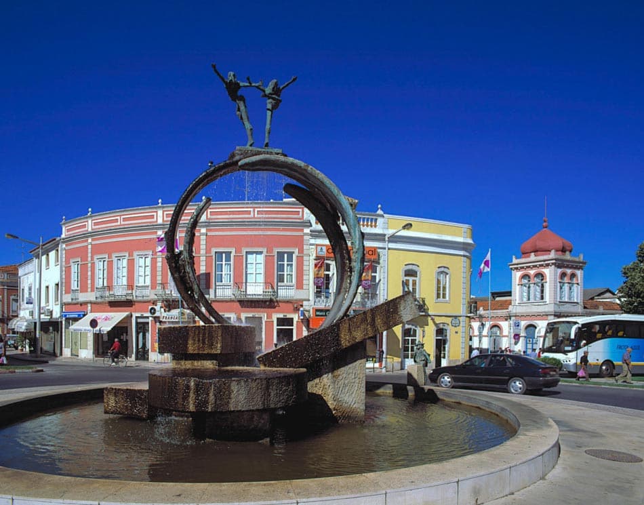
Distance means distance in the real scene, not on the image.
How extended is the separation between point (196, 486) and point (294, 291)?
30.3m

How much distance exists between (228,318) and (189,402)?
90.5ft

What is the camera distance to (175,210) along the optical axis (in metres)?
11.3

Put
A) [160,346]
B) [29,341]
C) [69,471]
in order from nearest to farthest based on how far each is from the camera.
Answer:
1. [69,471]
2. [160,346]
3. [29,341]

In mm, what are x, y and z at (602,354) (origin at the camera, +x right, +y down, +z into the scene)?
(13785, 5001, 28891)

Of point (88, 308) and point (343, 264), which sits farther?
point (88, 308)

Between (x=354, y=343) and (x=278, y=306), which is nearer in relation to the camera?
(x=354, y=343)

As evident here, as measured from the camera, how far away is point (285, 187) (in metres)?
11.5

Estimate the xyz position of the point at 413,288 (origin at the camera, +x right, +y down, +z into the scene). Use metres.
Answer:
(5.84, 2.28, 37.34)

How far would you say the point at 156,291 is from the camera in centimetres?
3675

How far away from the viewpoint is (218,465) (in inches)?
260

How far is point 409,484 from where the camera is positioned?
5.19 meters

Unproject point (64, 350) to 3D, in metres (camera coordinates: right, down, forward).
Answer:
(-18.69, 7.09, 42.69)

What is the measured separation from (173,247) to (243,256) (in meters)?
24.4

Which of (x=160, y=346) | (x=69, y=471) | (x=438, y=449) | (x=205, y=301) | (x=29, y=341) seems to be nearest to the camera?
(x=69, y=471)

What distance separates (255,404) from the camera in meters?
7.43

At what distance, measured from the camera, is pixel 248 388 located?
24.2ft

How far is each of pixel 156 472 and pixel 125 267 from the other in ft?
111

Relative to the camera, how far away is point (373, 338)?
3634 cm

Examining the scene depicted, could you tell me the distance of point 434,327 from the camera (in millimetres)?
37531

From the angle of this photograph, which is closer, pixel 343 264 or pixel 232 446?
pixel 232 446

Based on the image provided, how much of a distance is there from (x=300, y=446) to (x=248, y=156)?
5.21 m

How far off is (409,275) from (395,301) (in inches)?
1105
